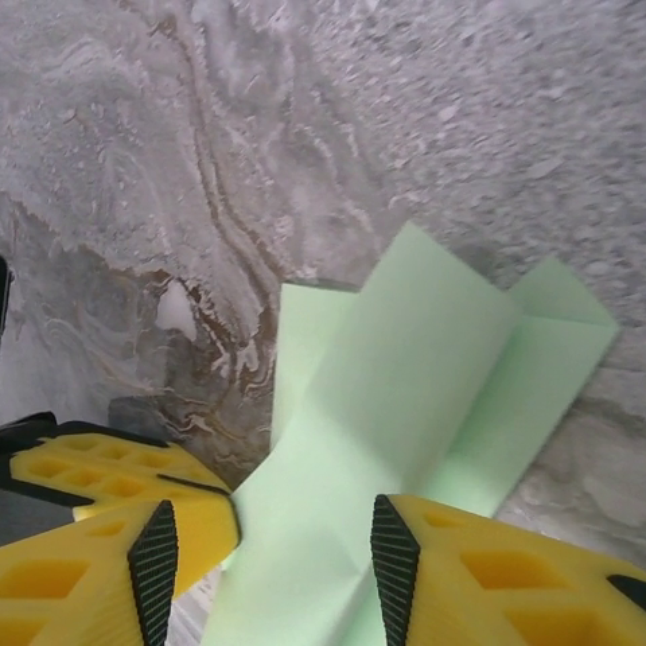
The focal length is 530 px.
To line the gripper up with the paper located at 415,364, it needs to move 29 millimetres to the right.
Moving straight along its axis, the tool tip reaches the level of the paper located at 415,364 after 23 millimetres.
